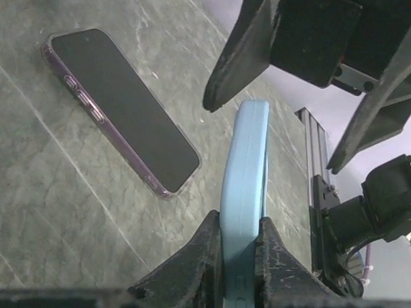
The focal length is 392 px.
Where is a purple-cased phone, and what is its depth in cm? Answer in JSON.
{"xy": [121, 112], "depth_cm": 30.6}
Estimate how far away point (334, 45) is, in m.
0.206
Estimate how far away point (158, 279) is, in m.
0.084
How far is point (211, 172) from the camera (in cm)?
39.3
